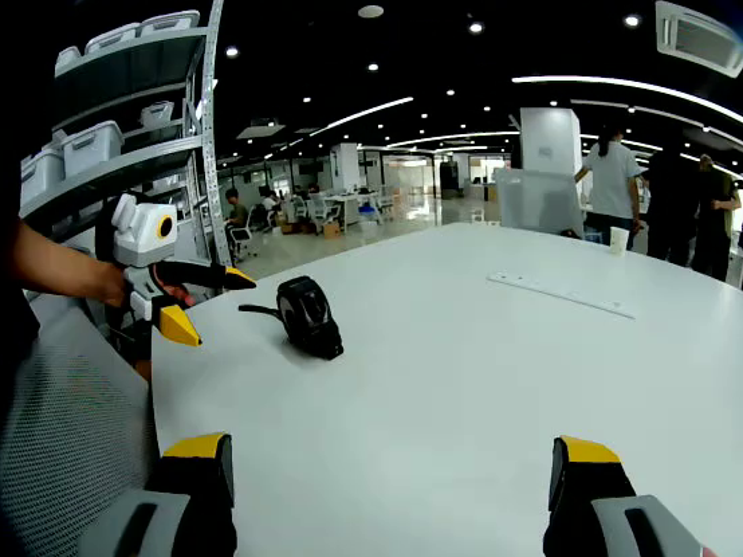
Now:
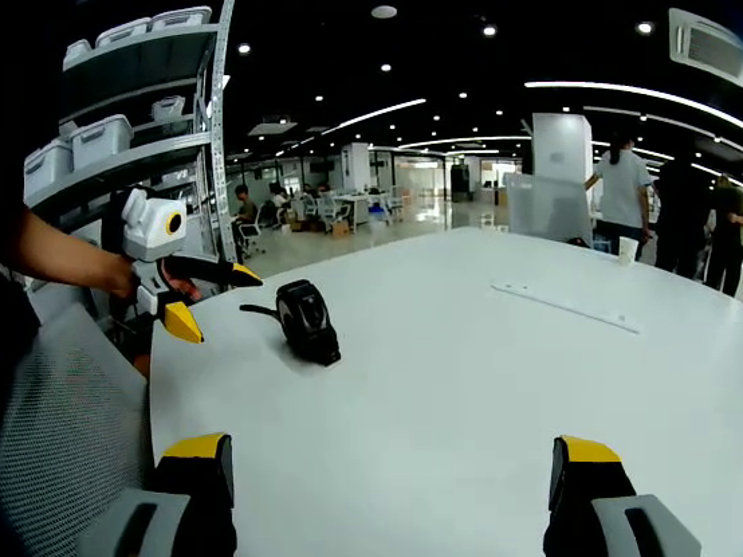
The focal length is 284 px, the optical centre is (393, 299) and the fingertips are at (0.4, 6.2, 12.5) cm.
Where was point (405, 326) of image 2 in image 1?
[405, 319]
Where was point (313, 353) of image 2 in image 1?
[315, 348]
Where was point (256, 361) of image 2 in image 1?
[257, 360]
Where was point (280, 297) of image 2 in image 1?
[282, 293]
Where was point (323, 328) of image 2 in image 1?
[325, 322]
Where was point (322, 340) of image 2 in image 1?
[324, 334]
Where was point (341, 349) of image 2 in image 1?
[344, 343]
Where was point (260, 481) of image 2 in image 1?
[262, 480]
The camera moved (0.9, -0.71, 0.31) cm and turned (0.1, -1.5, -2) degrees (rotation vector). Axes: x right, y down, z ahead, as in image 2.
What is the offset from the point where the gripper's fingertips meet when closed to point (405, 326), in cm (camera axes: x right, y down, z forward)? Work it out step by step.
Match in image 1: (405, 319)
Lens distortion: small
With the camera's turn undone = (405, 319) rotated by (-0.1, 1.5, 2) degrees = (412, 320)
Disparity in x = 412 - 405 = 7 px, too small to triangulate
Depth by eye: about 38.8 cm
Right of the camera = (x - centre x) * depth / focal length = (405 - 393) * 38.8 / 284 = 1.6 cm
Down from the camera = (y - centre y) * depth / focal length = (326 - 299) * 38.8 / 284 = 3.7 cm
Offset = (right, down, depth) - fingertips = (1.6, 3.7, 38.8) - (0.4, 6.2, 12.5) = (1.2, -2.5, 26.3) cm
If I closed now, would that point be between the fingertips? no
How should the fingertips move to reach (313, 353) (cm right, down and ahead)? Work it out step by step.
Match in image 1: (315, 348)
Lens distortion: small
With the camera's turn undone = (315, 348) rotated by (-0.1, 1.5, 2) degrees = (321, 346)
Disparity in x = 321 - 313 = 8 px, too small to triangulate
Depth by eye: about 32.0 cm
Right of the camera: about -9.4 cm
Down from the camera: about 6.4 cm
Offset = (right, down, depth) - fingertips = (-9.4, 6.4, 32.0) - (0.4, 6.2, 12.5) = (-9.8, 0.2, 19.5) cm
If I closed now, would that point be between the fingertips? no
